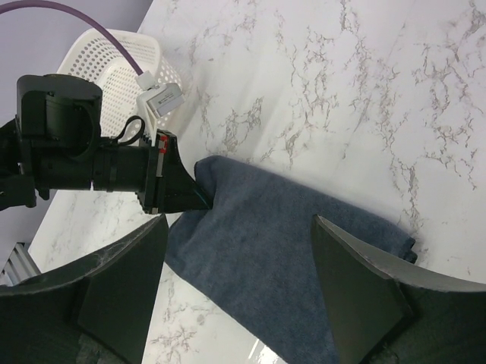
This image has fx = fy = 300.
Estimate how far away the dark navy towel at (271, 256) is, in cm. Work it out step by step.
True size ≈ 17.9 cm
Endpoints: (229, 314), (318, 193)
Apparent size = √((318 - 229)² + (314 - 193)²) = 150 px
Depth = focal length · true size / apparent size = 300 · 17.9 / 150 = 35.8 cm
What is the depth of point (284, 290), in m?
0.33
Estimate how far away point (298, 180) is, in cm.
37.2
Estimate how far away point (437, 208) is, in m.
0.29
